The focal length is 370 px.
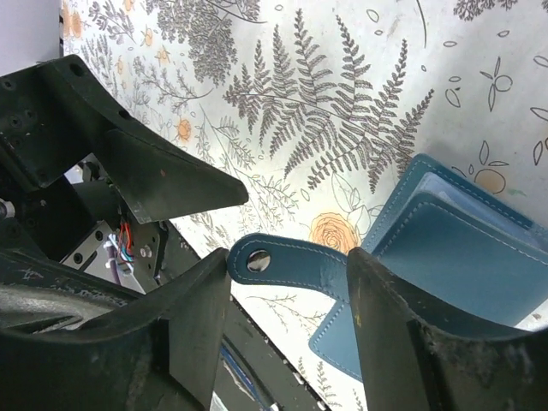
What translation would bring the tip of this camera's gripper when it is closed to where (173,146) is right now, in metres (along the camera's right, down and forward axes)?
(-0.060, -0.052, 0.054)

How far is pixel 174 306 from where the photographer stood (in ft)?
0.285

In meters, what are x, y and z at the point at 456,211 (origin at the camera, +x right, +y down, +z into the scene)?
(0.067, 0.002, 0.132)

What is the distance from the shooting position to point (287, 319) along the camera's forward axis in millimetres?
278

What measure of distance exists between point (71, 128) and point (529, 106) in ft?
0.721

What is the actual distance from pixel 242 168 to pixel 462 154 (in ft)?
0.519

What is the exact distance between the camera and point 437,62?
0.167 meters

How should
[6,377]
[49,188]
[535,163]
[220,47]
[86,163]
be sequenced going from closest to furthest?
1. [6,377]
2. [535,163]
3. [49,188]
4. [220,47]
5. [86,163]

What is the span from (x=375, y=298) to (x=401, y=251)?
2.00 inches

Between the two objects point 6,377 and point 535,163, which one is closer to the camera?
point 6,377

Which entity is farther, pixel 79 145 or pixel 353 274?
pixel 79 145

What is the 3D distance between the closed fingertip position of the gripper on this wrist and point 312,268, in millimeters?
12

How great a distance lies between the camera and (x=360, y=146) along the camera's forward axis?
204 millimetres

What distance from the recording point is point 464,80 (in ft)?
0.524

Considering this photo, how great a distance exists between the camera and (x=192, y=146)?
32.3 centimetres

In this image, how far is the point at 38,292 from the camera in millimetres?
119

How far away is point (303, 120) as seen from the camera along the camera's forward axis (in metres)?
0.230

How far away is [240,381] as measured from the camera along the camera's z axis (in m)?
0.336

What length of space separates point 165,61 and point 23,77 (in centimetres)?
15.9

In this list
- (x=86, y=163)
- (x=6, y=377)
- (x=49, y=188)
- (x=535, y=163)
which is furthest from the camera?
(x=86, y=163)

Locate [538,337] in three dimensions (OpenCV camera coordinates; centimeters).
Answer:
(2.9, 1.4, 3.8)

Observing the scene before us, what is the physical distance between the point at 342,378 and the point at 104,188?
1.039 ft

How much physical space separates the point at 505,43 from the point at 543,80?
0.84 inches

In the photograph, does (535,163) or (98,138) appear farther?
(98,138)

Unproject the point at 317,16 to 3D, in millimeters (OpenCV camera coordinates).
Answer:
(25, -106, 208)

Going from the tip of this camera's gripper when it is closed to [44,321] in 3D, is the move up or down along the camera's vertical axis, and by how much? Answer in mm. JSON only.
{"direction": "down", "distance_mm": 20}

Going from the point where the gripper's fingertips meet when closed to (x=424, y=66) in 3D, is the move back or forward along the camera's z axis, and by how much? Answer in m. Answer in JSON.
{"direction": "forward", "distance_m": 0.022}
